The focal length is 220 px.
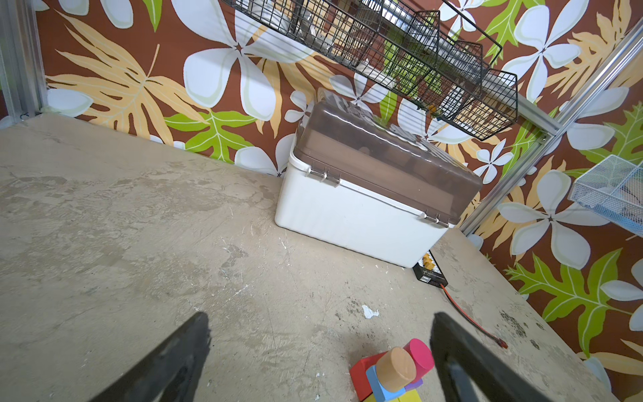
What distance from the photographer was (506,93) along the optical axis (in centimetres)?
53.9

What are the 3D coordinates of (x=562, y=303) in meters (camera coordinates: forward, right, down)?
(0.593, 0.641, 0.258)

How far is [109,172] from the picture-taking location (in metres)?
0.357

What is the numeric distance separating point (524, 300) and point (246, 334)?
73.2 centimetres

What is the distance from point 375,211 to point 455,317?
9.95 inches

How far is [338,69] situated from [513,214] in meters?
0.720

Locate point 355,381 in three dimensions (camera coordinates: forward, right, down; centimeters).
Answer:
(26.1, 4.2, 19.9)

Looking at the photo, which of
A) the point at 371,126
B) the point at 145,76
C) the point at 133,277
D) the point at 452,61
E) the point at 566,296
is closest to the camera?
the point at 133,277

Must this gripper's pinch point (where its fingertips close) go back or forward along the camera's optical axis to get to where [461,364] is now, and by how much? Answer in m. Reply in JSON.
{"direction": "back", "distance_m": 0.018}

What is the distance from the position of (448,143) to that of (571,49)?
33.5cm

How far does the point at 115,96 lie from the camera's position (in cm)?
44.7

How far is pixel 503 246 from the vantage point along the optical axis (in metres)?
0.749

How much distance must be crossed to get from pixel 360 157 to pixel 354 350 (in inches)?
10.00

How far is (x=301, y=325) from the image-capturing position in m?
0.293

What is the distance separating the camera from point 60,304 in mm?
211

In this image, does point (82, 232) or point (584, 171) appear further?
point (584, 171)

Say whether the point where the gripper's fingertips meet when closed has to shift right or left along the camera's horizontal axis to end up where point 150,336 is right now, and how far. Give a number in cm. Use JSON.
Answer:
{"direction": "left", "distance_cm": 16.5}

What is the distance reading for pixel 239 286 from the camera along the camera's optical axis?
0.979 feet

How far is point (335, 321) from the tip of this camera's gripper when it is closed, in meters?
0.251

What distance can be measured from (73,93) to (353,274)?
62.3 centimetres

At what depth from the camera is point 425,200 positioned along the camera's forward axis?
39.0 cm

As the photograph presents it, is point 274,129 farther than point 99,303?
Yes

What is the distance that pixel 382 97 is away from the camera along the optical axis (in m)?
0.547

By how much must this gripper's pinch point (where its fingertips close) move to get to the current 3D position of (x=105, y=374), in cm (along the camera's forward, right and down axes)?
(9.5, -18.0, 8.8)

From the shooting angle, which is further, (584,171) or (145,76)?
(584,171)

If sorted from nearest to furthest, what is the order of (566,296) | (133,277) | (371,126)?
(133,277) < (371,126) < (566,296)

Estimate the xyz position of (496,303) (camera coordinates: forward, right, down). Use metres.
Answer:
(0.532, 0.418, 0.232)
